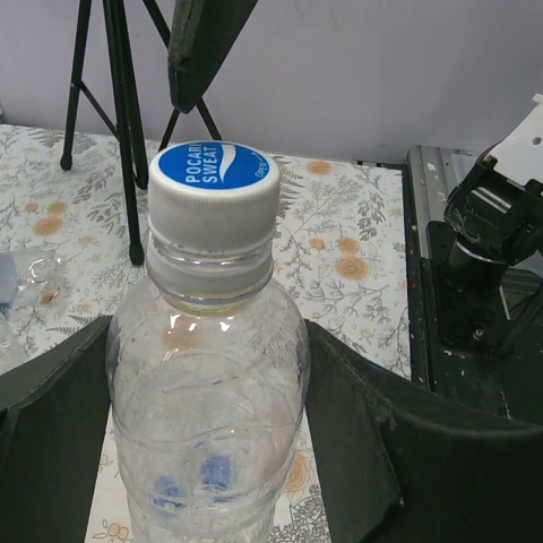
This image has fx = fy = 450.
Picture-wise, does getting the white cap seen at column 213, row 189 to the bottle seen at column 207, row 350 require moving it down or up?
down
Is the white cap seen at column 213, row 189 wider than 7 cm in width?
no
